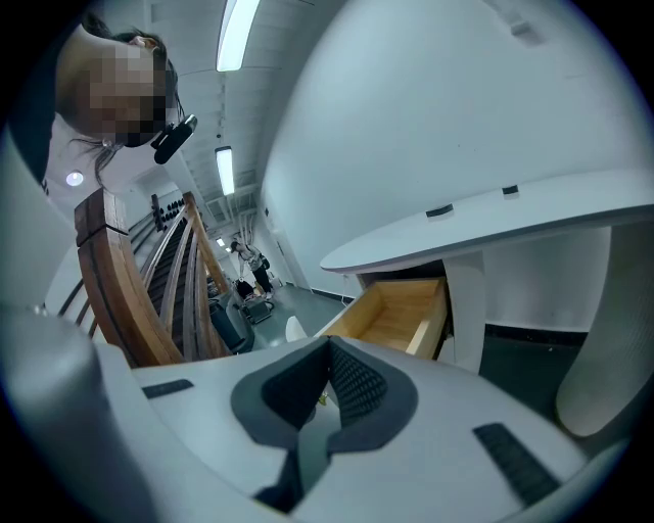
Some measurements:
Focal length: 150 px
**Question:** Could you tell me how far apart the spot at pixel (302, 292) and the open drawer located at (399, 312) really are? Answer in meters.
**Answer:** Best guess: 2.77 meters.

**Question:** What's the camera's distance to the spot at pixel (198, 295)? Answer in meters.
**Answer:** Somewhere near 1.18 meters.

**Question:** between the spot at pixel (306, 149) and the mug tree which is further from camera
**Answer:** I can't tell, because I don't see any mug tree.

